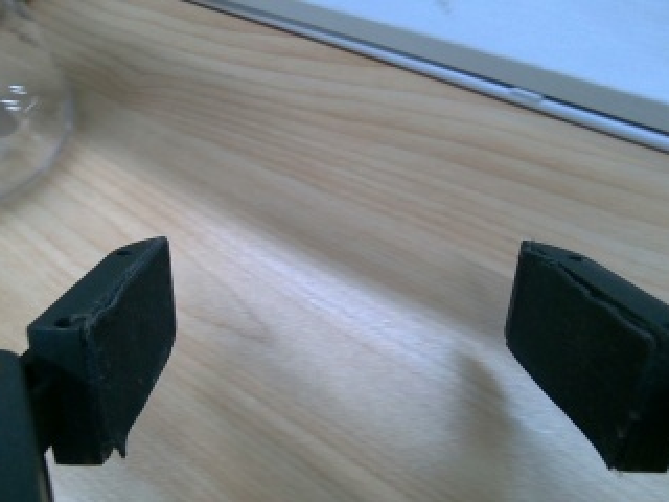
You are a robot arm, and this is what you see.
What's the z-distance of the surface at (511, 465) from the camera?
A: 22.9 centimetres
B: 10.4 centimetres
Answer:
B: 10.4 centimetres
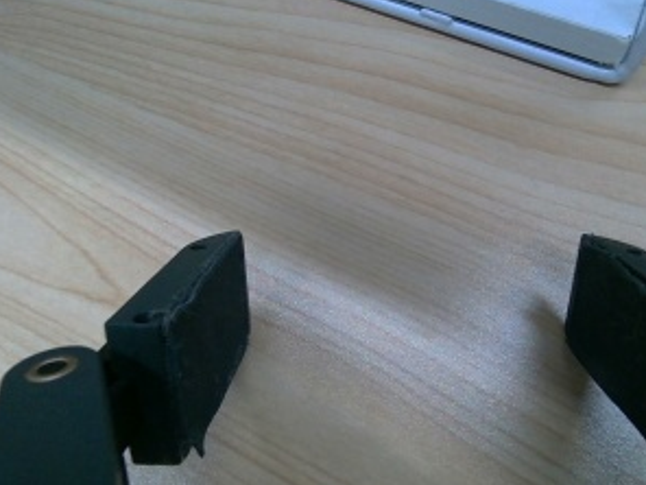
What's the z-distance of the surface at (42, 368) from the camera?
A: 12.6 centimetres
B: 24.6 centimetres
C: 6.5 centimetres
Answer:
C: 6.5 centimetres
